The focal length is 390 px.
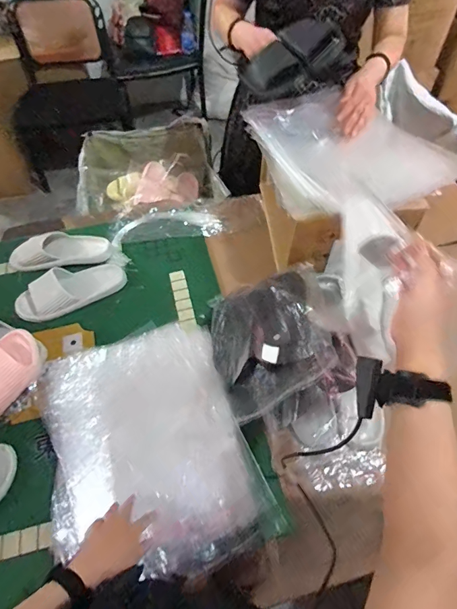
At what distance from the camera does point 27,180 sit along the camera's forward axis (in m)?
2.08

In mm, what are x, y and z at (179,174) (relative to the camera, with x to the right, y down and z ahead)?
(-163, -435, 1293)

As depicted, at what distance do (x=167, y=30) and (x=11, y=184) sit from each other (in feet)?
3.74

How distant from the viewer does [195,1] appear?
190.3 cm

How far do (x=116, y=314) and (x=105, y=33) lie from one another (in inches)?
64.13

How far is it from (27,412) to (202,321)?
40.7 centimetres

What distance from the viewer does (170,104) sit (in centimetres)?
221.3

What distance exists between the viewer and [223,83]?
2.21 m

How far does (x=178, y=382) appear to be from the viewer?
78.4 centimetres

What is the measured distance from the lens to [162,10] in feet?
6.32

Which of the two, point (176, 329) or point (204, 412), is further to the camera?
point (176, 329)

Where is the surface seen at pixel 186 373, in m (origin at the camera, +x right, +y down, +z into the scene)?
(-0.086, 0.141, 0.791)

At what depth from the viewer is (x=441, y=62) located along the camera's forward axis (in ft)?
5.86

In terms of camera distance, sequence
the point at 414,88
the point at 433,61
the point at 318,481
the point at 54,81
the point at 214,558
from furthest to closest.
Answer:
the point at 54,81, the point at 433,61, the point at 414,88, the point at 318,481, the point at 214,558

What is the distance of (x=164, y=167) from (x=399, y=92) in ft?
2.58

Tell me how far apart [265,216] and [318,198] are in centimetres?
32.6

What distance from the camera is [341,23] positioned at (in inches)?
36.18

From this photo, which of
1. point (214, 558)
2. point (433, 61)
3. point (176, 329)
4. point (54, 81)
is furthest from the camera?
point (54, 81)

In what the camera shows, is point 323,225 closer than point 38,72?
Yes

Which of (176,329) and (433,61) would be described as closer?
(176,329)

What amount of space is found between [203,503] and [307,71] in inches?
35.21

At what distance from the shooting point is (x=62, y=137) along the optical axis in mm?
2041

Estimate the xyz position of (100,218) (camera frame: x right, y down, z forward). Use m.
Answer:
(-0.356, -0.239, 1.080)
